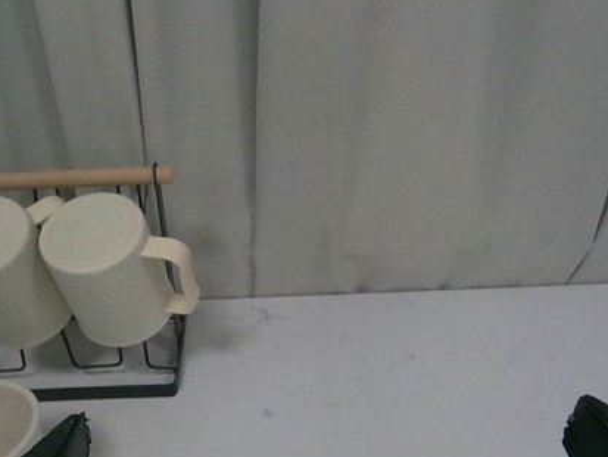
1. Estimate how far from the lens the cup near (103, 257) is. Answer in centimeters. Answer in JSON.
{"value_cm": 39.6}
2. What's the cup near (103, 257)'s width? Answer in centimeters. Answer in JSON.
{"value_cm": 8.3}
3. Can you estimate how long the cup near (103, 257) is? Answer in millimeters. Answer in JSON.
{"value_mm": 117}
